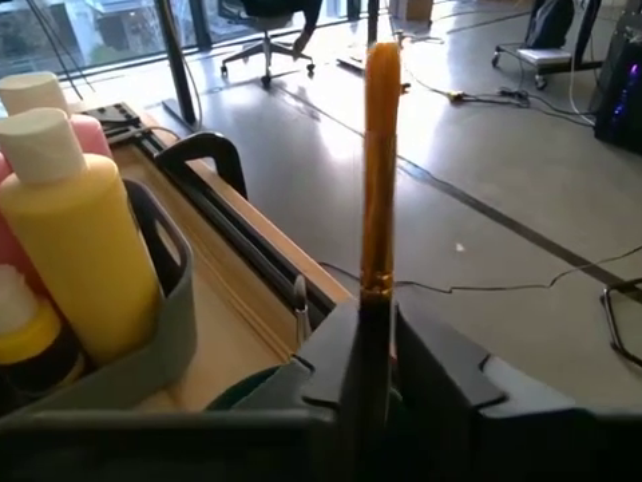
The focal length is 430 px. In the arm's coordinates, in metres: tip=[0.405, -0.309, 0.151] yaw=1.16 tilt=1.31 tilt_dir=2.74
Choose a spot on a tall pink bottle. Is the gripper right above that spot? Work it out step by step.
Tall pink bottle: at (28, 91)
Going straight down, the gripper lands at: (383, 314)
Gap right in the image ≈ -0.161 m
Gap up in the image ≈ 0.133 m
Image right, in the arm's axes = (cos(yaw), sin(yaw)) = (cos(1.16), sin(1.16)) = (0.399, 0.917)
Image up, in the arm's axes = (-sin(yaw), cos(yaw)) = (-0.917, 0.399)
Move = gap right · image right + gap up · image up = -0.161 · (0.399, 0.917) + 0.133 · (-0.917, 0.399) = (-0.186, -0.095) m
Target = tip + move = (0.405, -0.309) + (-0.186, -0.095) = (0.219, -0.404) m
Distance to move = √((-0.186)² + (-0.095)²) = 0.209 m
Lined up (within 0.02 m)? 0.209 ≥ 0.02, so no
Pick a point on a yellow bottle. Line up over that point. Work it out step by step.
Yellow bottle: at (60, 200)
Going straight down, the gripper lands at: (383, 314)
Gap right in the image ≈ -0.129 m
Gap up in the image ≈ 0.078 m
Image right, in the arm's axes = (cos(yaw), sin(yaw)) = (cos(1.16), sin(1.16)) = (0.399, 0.917)
Image up, in the arm's axes = (-sin(yaw), cos(yaw)) = (-0.917, 0.399)
Move = gap right · image right + gap up · image up = -0.129 · (0.399, 0.917) + 0.078 · (-0.917, 0.399) = (-0.123, -0.087) m
Target = tip + move = (0.405, -0.309) + (-0.123, -0.087) = (0.282, -0.396) m
Distance to move = √((-0.123)² + (-0.087)²) = 0.151 m
Already lined up (within 0.02 m)? 0.151 ≥ 0.02, so no
